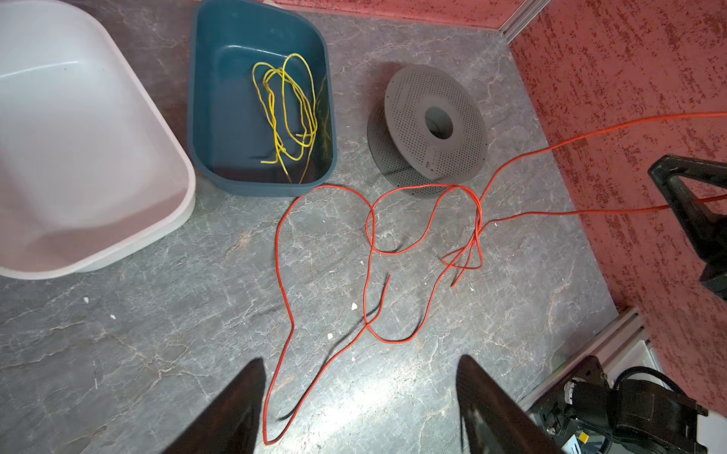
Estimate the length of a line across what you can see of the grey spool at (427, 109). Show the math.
Physical span ~ 19.8 cm
Opposite edges: (406, 66), (464, 182)
Span in pixels = sqrt((464 - 406)**2 + (182 - 66)**2) = 130 px
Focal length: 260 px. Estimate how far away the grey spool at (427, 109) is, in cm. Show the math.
Depth = focal length * physical span / span in pixels = 260 * 19.8 / 130 = 39.6 cm
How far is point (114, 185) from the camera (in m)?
0.288
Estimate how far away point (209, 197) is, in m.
0.324
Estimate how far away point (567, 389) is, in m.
0.447
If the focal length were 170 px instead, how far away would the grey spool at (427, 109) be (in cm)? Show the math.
Depth = focal length * physical span / span in pixels = 170 * 19.8 / 130 = 25.9 cm
